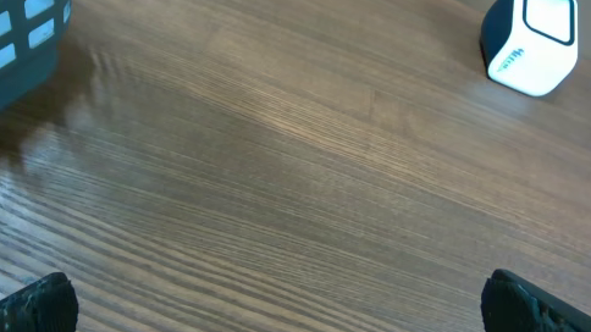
* **distance point (187, 226) to point (208, 122) (centimetres):** 8.7
* **distance point (194, 159) to point (409, 281) (centimetres):** 17.4
* **distance point (282, 234) to point (55, 180) (centimetres):** 14.6
* **point (208, 122) vs point (45, 314) farther:** point (208, 122)
* **point (282, 234) depth (from camera) (centimetres):** 26.9
* **closest between point (409, 281) and point (55, 180):** point (55, 180)
* **estimated depth of point (194, 159) (centimetres):** 27.8
* **distance from camera to point (187, 226) (centimetres):** 24.9
